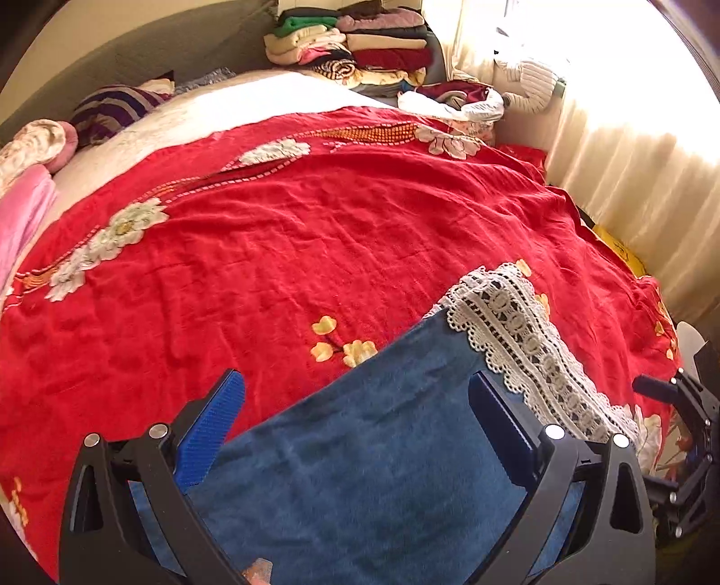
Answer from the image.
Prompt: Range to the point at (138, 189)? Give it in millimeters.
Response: 296 millimeters.

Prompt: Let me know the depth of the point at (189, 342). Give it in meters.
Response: 0.166 meters.

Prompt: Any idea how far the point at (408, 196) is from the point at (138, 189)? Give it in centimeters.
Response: 38.9 centimeters.

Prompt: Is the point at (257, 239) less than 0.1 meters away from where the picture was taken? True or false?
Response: False.

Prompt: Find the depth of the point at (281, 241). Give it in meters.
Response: 0.232 meters.

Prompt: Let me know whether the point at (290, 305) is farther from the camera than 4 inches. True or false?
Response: True.

